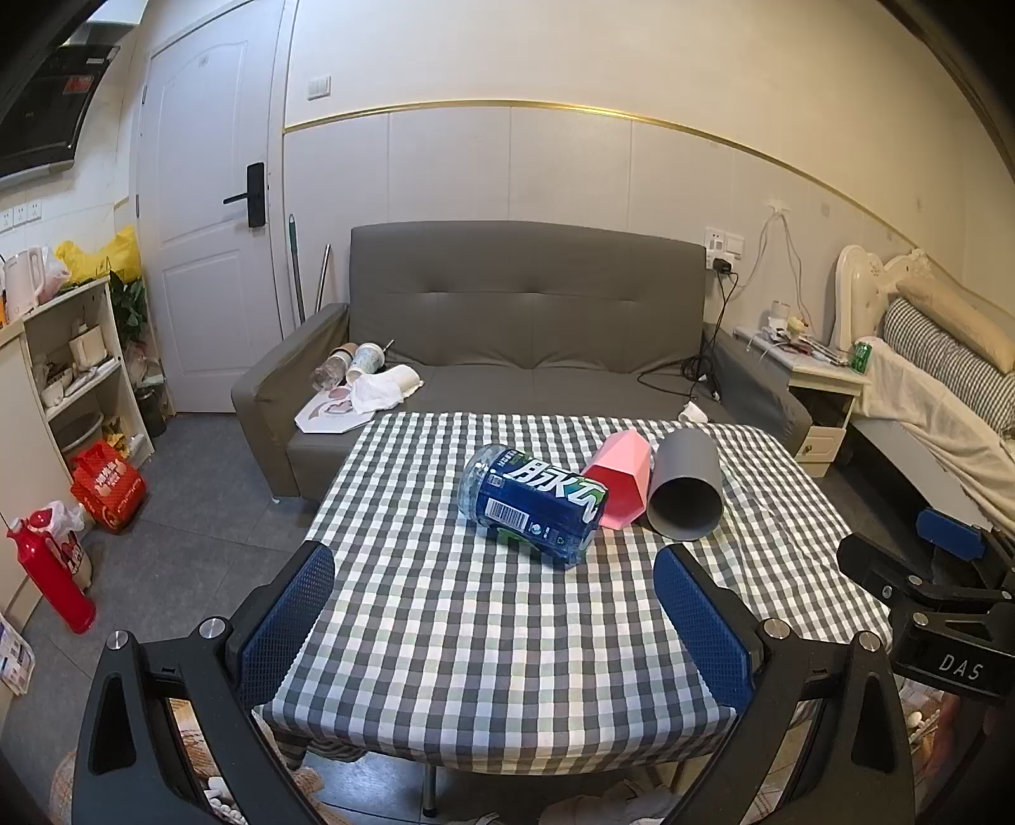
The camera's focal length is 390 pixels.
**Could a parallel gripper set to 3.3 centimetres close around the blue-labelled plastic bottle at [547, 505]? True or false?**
False.

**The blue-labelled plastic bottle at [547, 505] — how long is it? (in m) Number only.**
0.114

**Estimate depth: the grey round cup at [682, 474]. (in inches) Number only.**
11.7

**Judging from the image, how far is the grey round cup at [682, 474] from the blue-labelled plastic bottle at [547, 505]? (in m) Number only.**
0.121

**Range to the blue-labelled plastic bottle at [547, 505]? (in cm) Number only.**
28.0

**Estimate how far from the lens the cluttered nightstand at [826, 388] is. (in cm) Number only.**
95.8

